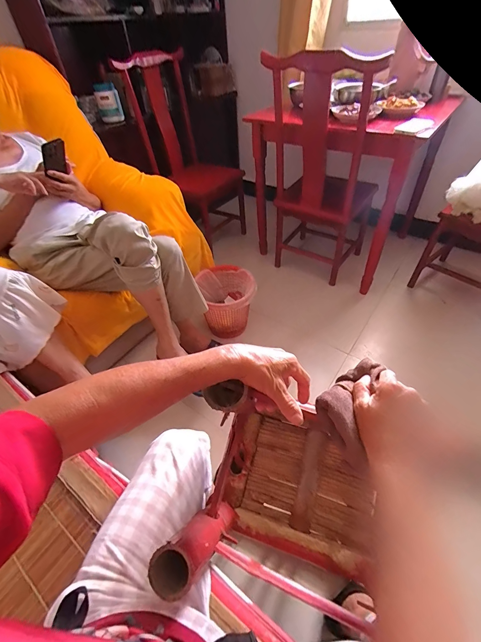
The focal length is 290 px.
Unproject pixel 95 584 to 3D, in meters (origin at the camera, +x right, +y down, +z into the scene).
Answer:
(-0.196, 0.356, 0.395)

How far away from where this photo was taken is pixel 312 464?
56.6 cm

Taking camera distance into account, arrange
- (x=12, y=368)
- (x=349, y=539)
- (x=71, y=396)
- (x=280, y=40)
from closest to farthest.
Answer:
(x=71, y=396) < (x=349, y=539) < (x=12, y=368) < (x=280, y=40)

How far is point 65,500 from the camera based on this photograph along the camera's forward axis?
22.53 inches

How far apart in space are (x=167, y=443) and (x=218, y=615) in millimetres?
269

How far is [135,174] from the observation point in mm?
1370

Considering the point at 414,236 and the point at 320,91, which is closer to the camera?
the point at 320,91

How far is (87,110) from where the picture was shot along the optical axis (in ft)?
5.190

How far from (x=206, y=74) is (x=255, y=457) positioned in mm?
2464

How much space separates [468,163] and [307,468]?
1.982 metres

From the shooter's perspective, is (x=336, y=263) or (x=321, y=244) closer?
(x=336, y=263)

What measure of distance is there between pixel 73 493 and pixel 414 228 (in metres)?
2.253

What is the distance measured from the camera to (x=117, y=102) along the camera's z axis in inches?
60.08

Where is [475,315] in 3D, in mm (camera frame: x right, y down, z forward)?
(1169, -26, 1452)

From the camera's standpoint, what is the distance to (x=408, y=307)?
1.590 metres

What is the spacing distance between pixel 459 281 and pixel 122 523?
1822 mm

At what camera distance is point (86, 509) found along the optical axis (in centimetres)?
56.3

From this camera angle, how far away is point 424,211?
6.140 ft

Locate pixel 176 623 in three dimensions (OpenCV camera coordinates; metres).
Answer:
(-0.074, 0.349, 0.337)

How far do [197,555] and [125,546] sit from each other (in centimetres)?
14.7

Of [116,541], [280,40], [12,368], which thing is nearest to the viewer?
[116,541]

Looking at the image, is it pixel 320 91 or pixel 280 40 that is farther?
pixel 280 40

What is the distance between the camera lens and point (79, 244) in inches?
41.11
